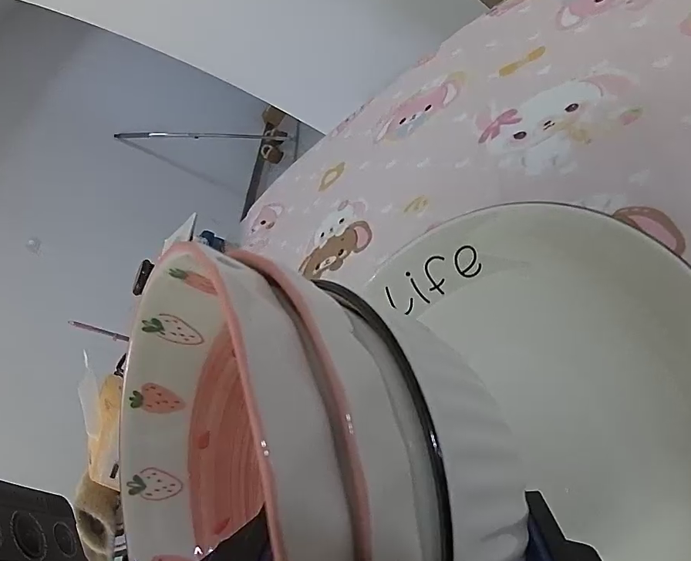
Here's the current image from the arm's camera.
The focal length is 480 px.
Query: In this picture, how far from the camera is the surface at (119, 17) in cm? Reply in plain English.
Result: Measured from the camera, the surface at (119, 17) is 135.5 cm away.
Query: Estimate depth: the surface at (527, 156). I need it in cm. Reply in plain English.
Result: The camera's distance to the surface at (527, 156) comes out to 22.7 cm.
Query: how far away is the surface at (407, 348) from the surface at (454, 500)
I need it in cm. Reply in plain English.
Result: The surface at (407, 348) lies at a distance from the surface at (454, 500) of about 3.1 cm.
Query: Quick one: depth of the surface at (109, 221) in cm? Reply in plain English.
Result: The estimated depth of the surface at (109, 221) from the camera is 248.0 cm.
Query: Are the camera and the surface at (407, 348) less than 4.1 cm apart? Reply YES or NO.
Result: NO
